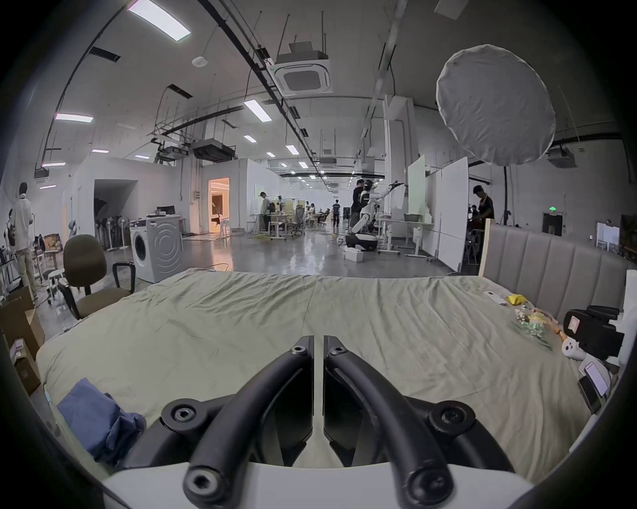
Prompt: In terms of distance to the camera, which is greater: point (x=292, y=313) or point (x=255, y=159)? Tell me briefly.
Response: My answer is point (x=255, y=159).

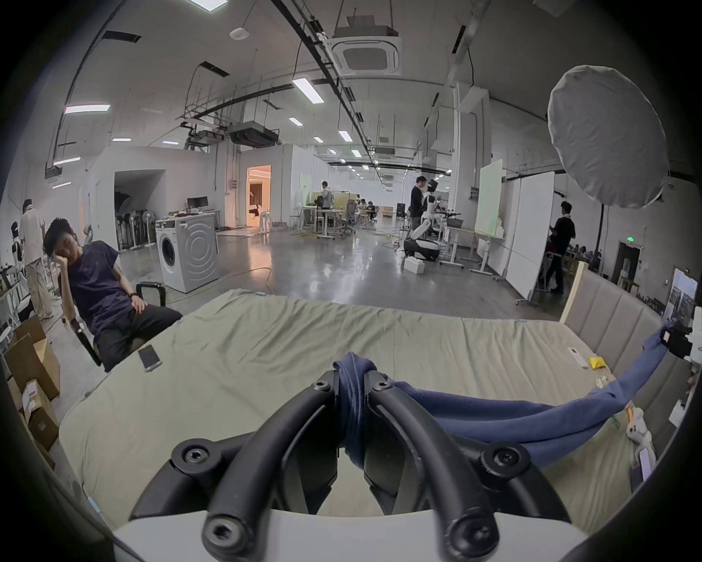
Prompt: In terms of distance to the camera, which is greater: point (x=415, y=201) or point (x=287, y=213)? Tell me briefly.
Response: My answer is point (x=287, y=213).

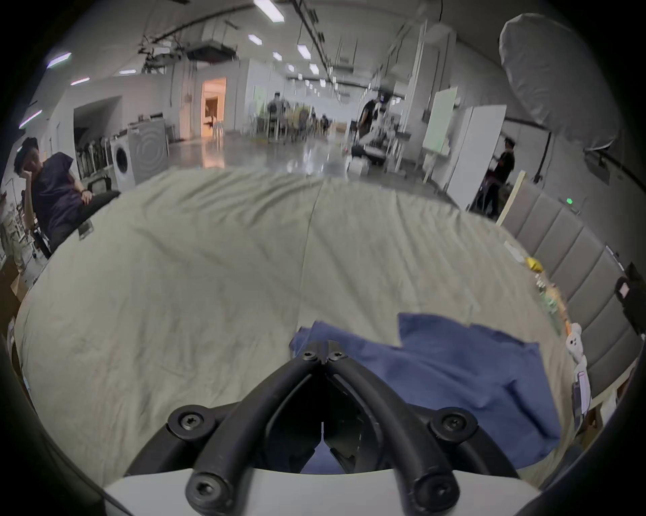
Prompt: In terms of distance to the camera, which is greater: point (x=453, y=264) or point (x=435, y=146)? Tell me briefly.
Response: My answer is point (x=435, y=146).

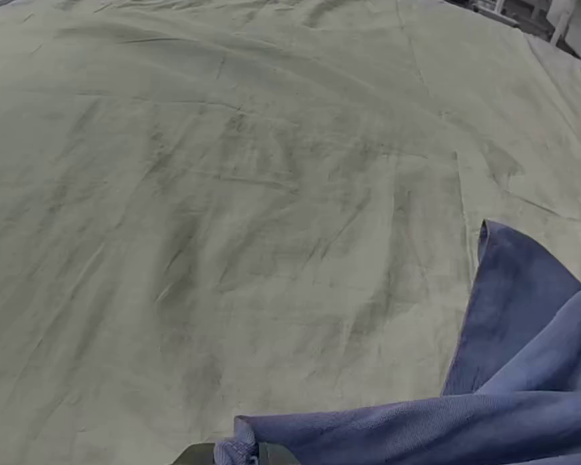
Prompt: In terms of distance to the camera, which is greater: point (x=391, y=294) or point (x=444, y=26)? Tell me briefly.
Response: My answer is point (x=444, y=26).

